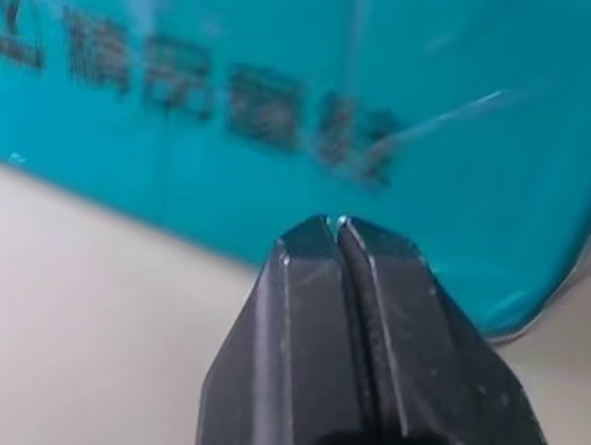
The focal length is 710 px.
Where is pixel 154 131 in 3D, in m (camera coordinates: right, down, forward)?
(-0.030, -0.019, 0.150)

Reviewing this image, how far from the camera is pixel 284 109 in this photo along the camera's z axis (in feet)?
0.429

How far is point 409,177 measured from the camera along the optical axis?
12.9cm

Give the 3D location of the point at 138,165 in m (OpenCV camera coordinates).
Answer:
(-0.036, -0.013, 0.160)

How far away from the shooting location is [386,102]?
0.396 ft

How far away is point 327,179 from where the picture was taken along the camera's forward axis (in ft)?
0.449

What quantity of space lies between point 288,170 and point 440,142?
0.105ft

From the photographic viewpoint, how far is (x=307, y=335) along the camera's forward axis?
0.064 meters

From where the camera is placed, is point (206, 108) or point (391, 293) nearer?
point (391, 293)

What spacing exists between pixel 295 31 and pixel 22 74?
7.2 cm

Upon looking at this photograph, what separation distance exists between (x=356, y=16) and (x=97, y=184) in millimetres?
85

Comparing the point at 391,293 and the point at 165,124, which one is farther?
the point at 165,124

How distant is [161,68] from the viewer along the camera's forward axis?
138 mm

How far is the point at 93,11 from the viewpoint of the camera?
0.446ft

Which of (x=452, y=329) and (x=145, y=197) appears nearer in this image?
(x=452, y=329)

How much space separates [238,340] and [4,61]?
0.381ft

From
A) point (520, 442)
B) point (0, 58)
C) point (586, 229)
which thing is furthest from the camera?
point (0, 58)

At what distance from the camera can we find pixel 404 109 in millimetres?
120

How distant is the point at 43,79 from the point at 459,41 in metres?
0.094

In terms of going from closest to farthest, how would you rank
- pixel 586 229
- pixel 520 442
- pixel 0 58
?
1. pixel 520 442
2. pixel 586 229
3. pixel 0 58

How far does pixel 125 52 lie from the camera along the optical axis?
0.456 ft

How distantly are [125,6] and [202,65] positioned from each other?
0.018m

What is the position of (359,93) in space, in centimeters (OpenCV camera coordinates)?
(1.1, -2.2, 12.2)
